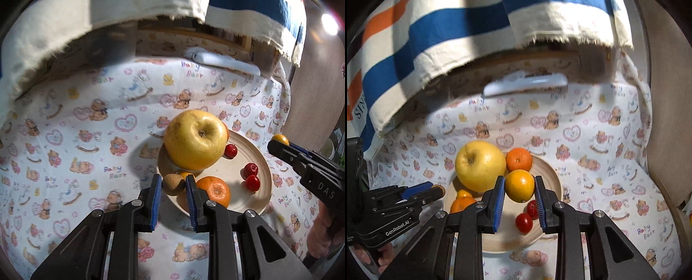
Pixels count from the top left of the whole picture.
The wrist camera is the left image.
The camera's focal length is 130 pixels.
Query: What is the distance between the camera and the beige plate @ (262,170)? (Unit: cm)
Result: approx. 19.6 centimeters
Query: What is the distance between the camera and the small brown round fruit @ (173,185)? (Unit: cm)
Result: approx. 11.7 centimeters
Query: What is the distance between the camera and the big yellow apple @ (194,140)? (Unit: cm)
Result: approx. 15.4 centimeters
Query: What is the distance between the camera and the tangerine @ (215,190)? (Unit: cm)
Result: approx. 13.6 centimeters
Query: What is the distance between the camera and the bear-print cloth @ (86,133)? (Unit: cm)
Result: approx. 17.7 centimeters
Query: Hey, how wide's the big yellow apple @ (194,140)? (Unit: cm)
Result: approx. 8.3 centimeters
